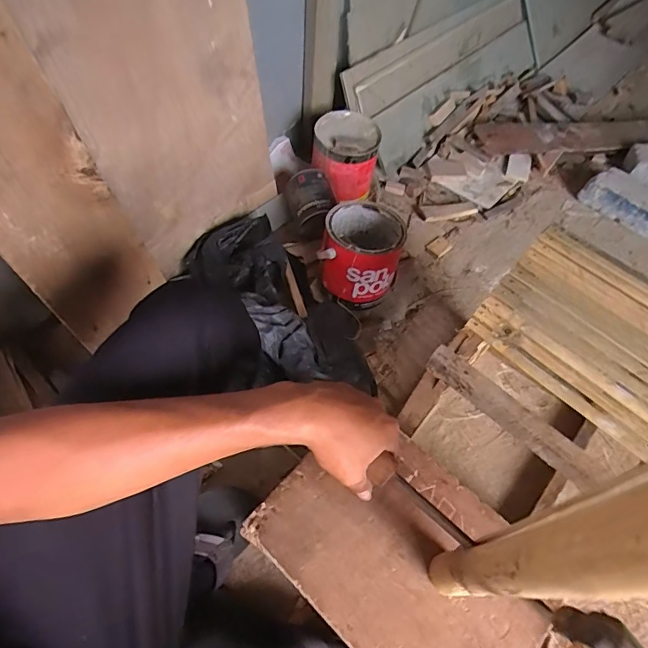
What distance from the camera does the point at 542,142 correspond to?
1.27 meters

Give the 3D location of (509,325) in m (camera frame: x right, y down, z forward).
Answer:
(0.224, 0.002, 0.550)

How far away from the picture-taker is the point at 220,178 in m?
0.91

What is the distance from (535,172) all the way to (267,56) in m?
0.78

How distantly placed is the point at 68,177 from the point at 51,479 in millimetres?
482

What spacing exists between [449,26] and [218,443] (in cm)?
139.4

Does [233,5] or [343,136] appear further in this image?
[343,136]

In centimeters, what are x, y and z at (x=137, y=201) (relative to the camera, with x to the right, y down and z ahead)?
(-32.9, -21.6, 80.1)

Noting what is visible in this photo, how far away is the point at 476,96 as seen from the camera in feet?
4.42

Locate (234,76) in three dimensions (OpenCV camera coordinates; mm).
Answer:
(-161, -448, 822)

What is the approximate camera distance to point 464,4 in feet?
4.31

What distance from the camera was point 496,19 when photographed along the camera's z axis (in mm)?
1427

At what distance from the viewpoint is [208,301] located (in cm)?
44.8

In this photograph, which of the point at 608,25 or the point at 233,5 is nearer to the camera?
the point at 233,5

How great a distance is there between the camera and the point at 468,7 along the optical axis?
1.33 m

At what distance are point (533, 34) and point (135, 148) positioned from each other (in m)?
1.49

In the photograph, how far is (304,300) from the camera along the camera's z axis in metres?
0.92

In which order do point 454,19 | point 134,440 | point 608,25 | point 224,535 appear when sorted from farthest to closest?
point 608,25, point 454,19, point 224,535, point 134,440

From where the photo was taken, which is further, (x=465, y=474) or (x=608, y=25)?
(x=608, y=25)

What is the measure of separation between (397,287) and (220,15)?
1.925ft

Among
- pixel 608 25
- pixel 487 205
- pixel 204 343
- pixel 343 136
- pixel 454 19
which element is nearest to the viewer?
pixel 204 343

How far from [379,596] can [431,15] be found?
1.37 metres

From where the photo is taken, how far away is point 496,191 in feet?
3.88
